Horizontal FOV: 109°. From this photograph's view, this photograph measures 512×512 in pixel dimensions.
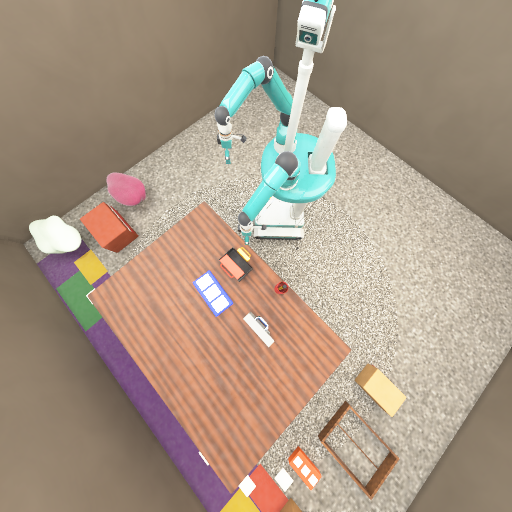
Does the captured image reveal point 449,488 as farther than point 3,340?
Yes

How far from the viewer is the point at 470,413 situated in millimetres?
1698

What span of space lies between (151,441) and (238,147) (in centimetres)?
325.2

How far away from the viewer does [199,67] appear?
81.34 inches

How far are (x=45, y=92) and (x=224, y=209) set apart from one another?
5.449ft

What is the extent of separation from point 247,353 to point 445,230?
266.5cm

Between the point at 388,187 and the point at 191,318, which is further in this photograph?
the point at 388,187

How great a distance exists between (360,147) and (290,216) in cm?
153.6

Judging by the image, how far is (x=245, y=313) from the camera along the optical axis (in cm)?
118.1

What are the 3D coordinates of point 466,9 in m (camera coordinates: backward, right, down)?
(-1.365, 1.585, -1.856)

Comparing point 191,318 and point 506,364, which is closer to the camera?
point 191,318

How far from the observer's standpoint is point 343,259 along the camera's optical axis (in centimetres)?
205.4

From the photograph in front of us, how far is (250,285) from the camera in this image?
122.4 cm

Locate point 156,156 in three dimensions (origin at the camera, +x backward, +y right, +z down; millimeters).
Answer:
(-2374, -1303, -1303)

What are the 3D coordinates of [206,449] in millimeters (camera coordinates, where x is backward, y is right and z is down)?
(-1009, -276, 1077)

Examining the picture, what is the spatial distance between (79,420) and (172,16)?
3386 mm

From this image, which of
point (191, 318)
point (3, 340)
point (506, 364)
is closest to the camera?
point (191, 318)

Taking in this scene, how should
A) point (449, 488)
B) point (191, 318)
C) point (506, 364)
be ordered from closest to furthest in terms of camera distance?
point (191, 318) → point (449, 488) → point (506, 364)

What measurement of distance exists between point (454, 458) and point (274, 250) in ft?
7.87

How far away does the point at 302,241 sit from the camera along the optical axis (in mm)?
2103

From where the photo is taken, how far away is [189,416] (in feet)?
3.43

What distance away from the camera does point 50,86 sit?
1430mm

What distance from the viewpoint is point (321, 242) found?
2101 mm
